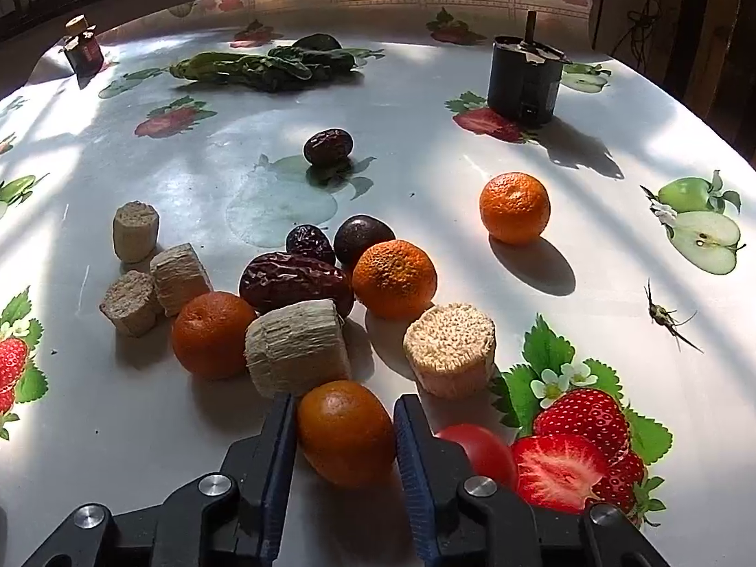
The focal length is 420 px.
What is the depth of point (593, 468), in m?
0.12
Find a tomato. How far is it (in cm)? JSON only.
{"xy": [490, 458], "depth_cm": 10.3}
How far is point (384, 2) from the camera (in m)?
0.46
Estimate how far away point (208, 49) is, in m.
0.47
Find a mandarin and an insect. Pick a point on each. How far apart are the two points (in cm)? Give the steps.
Mandarin: at (208, 331), depth ≈ 13.9 cm
Insect: at (658, 312), depth ≈ 15.8 cm
Gap in the image plane ≈ 19.5 cm
Depth gap = 15.8 - 13.9 = 1.9 cm
Distance = √(gap in the image plane² + depth gap²) = √(19.5² + 1.9²) = 19.6 cm
